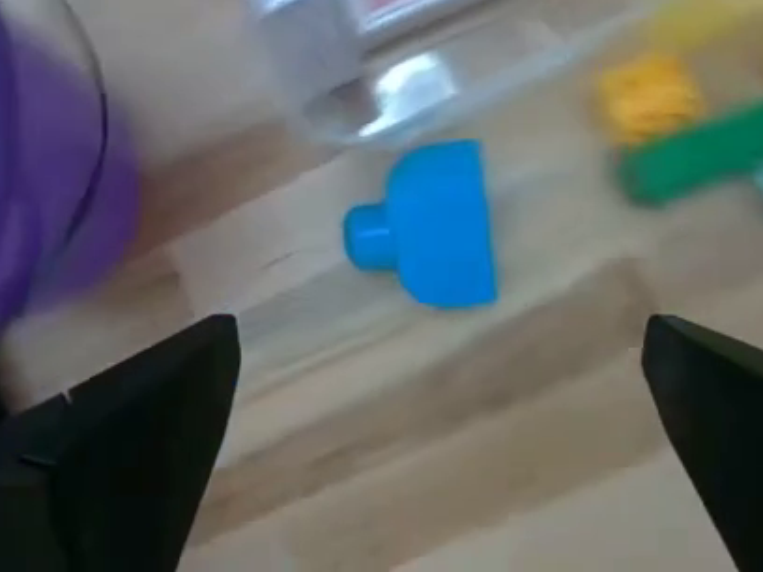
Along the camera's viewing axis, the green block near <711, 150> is 228 mm out.
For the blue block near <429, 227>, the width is 58 mm.
